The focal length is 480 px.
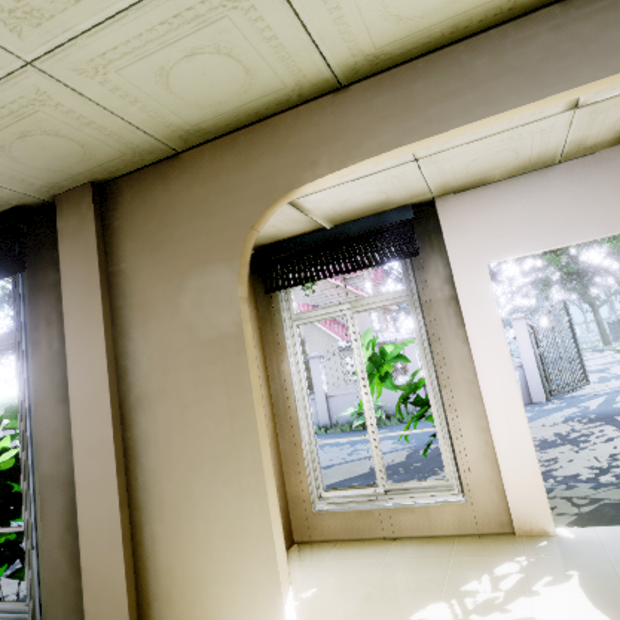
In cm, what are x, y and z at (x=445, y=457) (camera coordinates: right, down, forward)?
(112, 121, 407)

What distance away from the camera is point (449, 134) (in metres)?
2.14

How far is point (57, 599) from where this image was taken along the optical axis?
2.76 m

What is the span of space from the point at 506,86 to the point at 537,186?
6.84 ft

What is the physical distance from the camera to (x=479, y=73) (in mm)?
2072

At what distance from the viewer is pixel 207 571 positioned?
2414 mm

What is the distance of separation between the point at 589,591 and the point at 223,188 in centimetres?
305

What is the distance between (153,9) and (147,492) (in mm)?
2273

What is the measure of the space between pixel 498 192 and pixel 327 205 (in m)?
1.44

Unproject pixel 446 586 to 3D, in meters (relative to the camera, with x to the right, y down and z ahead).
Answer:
(0.87, 1.75, 3.17)

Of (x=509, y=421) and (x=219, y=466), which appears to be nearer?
(x=219, y=466)

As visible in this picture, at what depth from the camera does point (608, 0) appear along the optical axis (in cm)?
190

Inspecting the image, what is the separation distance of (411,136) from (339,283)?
3186cm

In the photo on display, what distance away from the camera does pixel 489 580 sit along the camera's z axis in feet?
10.3

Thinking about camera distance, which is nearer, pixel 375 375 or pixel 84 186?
pixel 84 186

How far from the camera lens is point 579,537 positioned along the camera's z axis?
3.56 m

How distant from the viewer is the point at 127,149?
2.54 meters

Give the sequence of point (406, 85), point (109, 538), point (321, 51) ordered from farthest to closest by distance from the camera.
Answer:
point (109, 538), point (406, 85), point (321, 51)

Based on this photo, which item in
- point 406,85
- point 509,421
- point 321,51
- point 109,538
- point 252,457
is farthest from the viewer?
point 509,421

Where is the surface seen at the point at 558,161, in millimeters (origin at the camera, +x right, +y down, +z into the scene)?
(1981, -1201, 3779)

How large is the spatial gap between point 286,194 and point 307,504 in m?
3.14

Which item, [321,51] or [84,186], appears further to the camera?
[84,186]

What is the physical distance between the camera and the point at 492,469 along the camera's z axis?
3904 millimetres
